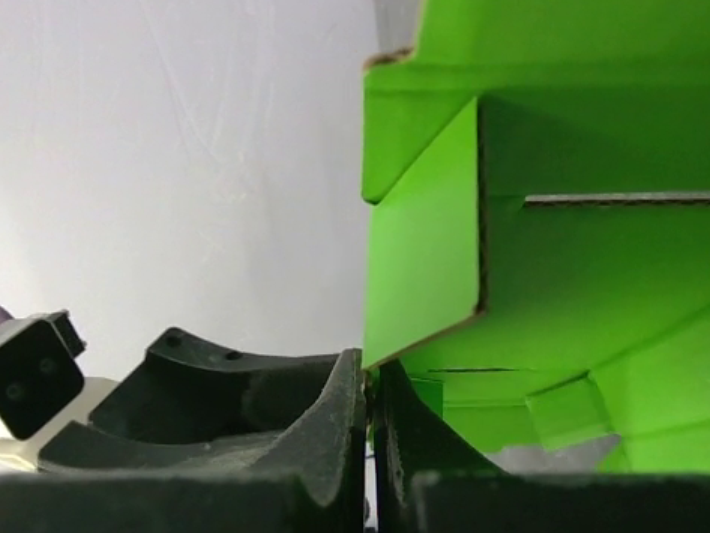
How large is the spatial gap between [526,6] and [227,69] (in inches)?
23.06

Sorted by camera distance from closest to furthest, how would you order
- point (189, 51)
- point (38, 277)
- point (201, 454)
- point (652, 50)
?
point (652, 50) < point (201, 454) < point (189, 51) < point (38, 277)

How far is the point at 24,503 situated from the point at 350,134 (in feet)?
2.05

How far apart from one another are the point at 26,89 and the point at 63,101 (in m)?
0.04

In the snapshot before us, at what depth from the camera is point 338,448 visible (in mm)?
86

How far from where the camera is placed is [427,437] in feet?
0.29

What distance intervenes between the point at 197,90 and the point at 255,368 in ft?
1.42

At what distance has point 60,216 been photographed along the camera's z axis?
63.7cm

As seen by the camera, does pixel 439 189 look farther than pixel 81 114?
No

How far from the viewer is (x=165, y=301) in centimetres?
68.0

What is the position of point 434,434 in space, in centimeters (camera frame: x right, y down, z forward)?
(1.3, 2.7, 9.1)

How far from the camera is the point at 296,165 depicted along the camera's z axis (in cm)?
64.4

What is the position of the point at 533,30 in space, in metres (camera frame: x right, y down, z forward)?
(0.021, -0.028, 0.069)

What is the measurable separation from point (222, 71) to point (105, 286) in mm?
270

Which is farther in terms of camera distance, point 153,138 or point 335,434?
point 153,138

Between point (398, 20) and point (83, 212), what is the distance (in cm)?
39.9

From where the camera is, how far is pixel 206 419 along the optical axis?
0.891 feet

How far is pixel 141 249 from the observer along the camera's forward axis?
65.8 centimetres

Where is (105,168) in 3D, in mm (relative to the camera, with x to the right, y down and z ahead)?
(-260, -101, 627)

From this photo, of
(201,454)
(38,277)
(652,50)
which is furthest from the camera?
(38,277)

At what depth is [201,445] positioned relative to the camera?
0.711 ft

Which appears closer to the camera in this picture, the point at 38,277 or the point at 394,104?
the point at 394,104

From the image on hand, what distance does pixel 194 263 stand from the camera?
26.34 inches
